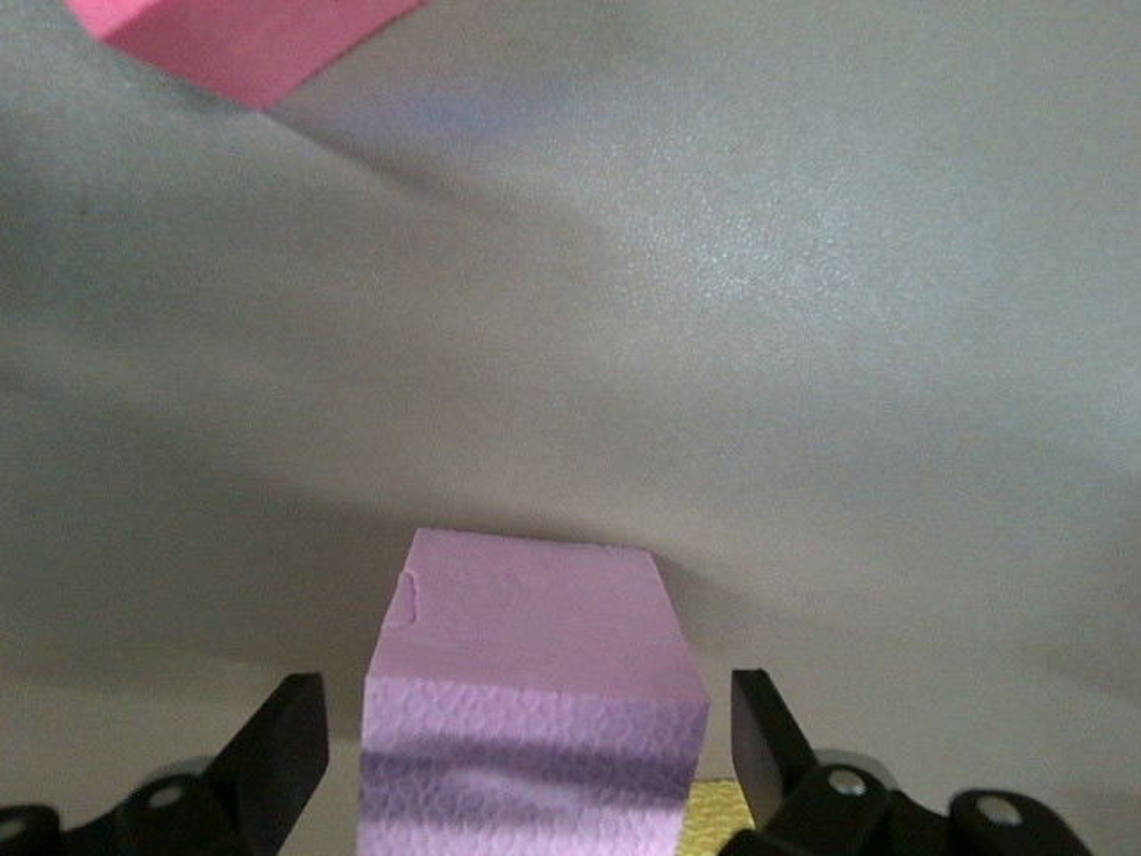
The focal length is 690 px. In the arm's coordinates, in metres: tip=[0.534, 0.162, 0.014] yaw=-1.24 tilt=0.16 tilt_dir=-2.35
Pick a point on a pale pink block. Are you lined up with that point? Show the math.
Pale pink block: at (528, 642)
Going straight down, the gripper lands at: (529, 682)
Error right in the image ≈ 0.000 m
Error up in the image ≈ 0.028 m
Image right, in the arm's axes = (cos(yaw), sin(yaw)) = (cos(-1.24), sin(-1.24)) = (0.325, -0.946)
Image up, in the arm's axes = (-sin(yaw), cos(yaw)) = (0.946, 0.325)
Move = error right × image right + error up × image up = 0.000 × (0.325, -0.946) + 0.028 × (0.946, 0.325) = (0.026, 0.009) m
New position = tip + move = (0.534, 0.162) + (0.026, 0.009) = (0.560, 0.171) m
Length of the move = √(0.026² + 0.009²) = 0.028 m
Lined up (within 0.02 m)? 0.028 ≥ 0.02, so no
